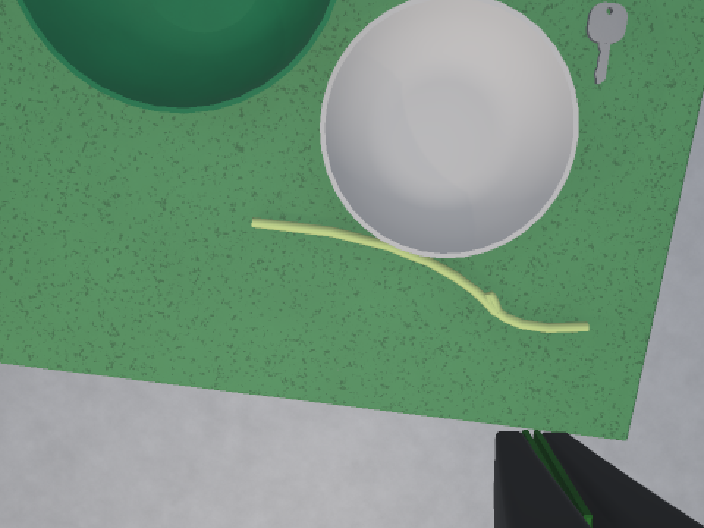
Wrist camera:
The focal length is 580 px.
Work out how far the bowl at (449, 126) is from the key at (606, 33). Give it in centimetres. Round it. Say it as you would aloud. eleven centimetres
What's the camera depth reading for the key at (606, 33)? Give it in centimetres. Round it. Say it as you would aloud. thirty-six centimetres
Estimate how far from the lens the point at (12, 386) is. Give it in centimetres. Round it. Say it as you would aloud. one hundred twenty centimetres
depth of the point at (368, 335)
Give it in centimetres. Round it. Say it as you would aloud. forty centimetres
